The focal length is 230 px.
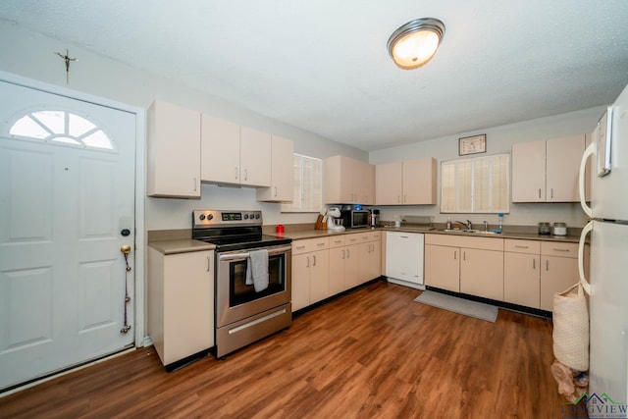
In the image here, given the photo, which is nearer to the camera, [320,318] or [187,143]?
[187,143]

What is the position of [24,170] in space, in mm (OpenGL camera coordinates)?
(-2113, 286, -1642)

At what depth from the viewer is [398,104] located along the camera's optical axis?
8.96 feet

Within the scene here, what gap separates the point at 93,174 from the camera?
74.8 inches

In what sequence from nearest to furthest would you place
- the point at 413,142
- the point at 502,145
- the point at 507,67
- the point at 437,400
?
the point at 437,400
the point at 507,67
the point at 502,145
the point at 413,142

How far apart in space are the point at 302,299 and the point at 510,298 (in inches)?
103

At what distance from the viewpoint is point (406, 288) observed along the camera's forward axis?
371 centimetres

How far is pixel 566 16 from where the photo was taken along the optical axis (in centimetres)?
147

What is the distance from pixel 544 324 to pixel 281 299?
2948 mm

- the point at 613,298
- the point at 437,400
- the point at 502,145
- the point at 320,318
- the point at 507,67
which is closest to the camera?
the point at 613,298

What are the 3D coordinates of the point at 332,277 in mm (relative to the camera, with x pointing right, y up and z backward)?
(251, -936, -3113)

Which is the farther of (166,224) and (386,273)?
(386,273)

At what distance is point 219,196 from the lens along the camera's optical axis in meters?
2.62

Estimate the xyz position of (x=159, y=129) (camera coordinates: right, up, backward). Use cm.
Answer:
(-133, 69, -194)

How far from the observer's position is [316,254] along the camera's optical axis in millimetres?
2912

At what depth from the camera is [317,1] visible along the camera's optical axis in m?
1.40

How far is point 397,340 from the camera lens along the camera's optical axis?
223 centimetres

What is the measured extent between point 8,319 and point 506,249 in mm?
4804

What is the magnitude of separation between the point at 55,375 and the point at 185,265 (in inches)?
49.0

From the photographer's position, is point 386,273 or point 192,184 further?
point 386,273

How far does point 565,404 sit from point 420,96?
2801mm

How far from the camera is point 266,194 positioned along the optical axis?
2.83 metres

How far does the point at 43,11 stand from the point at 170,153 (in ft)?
3.57
